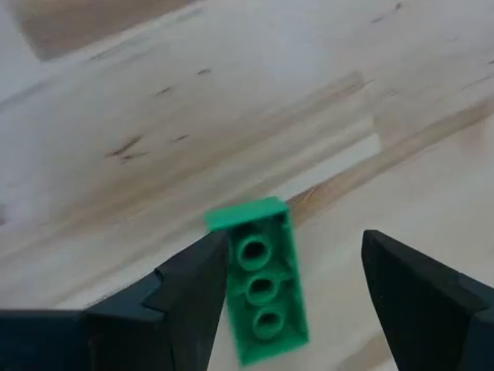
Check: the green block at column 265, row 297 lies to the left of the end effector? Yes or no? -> yes
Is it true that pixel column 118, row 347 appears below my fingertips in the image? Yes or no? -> yes
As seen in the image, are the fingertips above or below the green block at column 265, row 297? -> above
